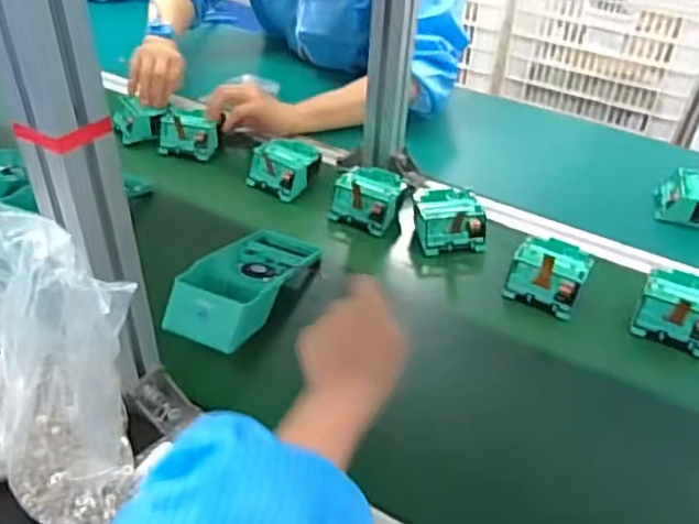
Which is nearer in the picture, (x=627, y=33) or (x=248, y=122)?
(x=248, y=122)

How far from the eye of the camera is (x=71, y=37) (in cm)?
35.3

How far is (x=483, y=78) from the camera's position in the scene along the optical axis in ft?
5.367

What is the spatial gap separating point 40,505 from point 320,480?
0.813 feet

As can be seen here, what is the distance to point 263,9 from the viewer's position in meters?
1.095

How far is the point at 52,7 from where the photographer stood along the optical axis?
1.106 feet

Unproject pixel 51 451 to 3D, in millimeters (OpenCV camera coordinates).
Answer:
(-219, 139, 472)

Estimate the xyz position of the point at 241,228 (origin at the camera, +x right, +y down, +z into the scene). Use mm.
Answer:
(-129, -40, 768)

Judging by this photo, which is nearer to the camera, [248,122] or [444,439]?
[444,439]

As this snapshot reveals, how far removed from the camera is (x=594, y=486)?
23.69 inches

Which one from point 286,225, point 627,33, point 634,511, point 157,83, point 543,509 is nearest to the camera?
point 634,511

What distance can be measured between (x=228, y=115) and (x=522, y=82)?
94.9cm

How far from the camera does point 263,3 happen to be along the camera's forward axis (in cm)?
108.5

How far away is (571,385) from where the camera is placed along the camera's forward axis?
0.618 m

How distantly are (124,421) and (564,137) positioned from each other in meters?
0.802

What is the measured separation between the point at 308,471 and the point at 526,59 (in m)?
1.435

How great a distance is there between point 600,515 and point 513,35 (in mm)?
1233

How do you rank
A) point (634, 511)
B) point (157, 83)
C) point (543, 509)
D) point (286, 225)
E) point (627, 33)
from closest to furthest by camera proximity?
1. point (634, 511)
2. point (543, 509)
3. point (286, 225)
4. point (157, 83)
5. point (627, 33)

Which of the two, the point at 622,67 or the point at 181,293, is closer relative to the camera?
the point at 181,293

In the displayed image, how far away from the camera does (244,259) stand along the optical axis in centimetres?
67.8

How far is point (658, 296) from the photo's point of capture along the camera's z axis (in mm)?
629

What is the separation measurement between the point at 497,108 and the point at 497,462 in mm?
646

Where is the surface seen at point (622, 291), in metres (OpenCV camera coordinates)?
(0.282, 0.030, 0.663)
